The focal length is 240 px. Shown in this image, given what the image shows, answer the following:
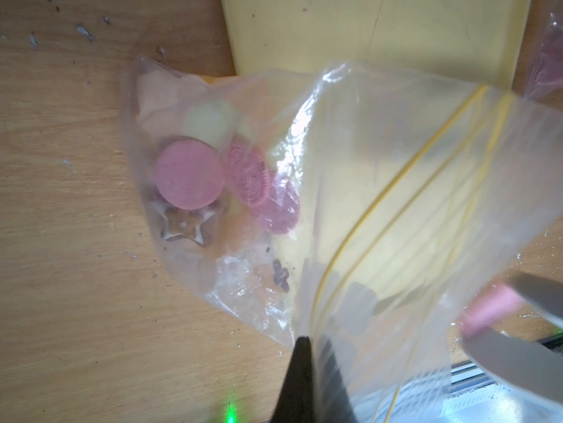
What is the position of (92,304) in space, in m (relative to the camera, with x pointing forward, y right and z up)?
(0.209, -0.151, -0.070)

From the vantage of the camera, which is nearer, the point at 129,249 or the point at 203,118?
the point at 203,118

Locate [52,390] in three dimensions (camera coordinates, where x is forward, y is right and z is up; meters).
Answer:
(0.235, -0.202, -0.149)

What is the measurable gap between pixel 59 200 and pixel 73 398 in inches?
7.41

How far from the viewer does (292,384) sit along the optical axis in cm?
6.9

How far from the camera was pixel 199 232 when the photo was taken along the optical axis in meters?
0.184

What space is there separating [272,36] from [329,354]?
17.0cm

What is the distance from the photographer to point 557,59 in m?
0.189

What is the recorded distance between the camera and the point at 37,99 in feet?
0.501

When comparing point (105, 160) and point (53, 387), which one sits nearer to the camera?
point (105, 160)

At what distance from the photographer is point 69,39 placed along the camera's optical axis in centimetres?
14.4

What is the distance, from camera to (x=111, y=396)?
0.825ft

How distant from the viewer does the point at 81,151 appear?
6.53 inches

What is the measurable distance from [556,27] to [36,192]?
0.415 metres

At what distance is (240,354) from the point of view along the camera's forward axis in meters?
0.264

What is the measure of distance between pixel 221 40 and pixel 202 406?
1.122ft

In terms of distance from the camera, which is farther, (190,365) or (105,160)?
(190,365)

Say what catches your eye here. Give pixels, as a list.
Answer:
- bag (402,165)
